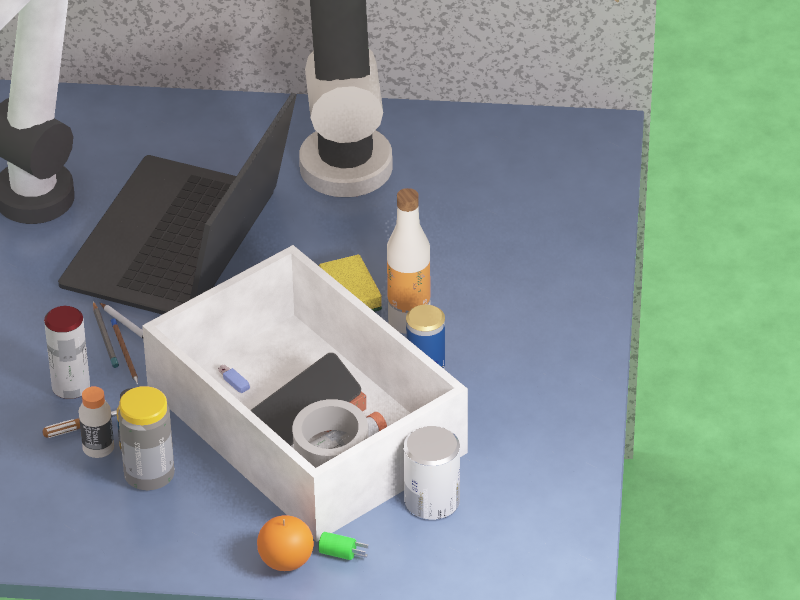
### distance from camera to the pen seen at (124, 350) (metres)?
4.56

### What's the depth to the plug seen at (340, 546) (metres)?
4.25

### Give me the difference in range between pixel (686, 476) and pixel (309, 370), the first being farther. Measure in metres.
0.99

### Quick one: depth of the can seen at (432, 472) (metres)?
4.25

### How far away does pixel (628, 114) sit from the point where this was shot (metres)?
4.95

### For this image, determine the depth of pixel (50, 374). Measure in metres.
4.48

### the depth at pixel (439, 327) (metres)?
4.40

### How far back from the lens is pixel (538, 290) (metres)?
4.65

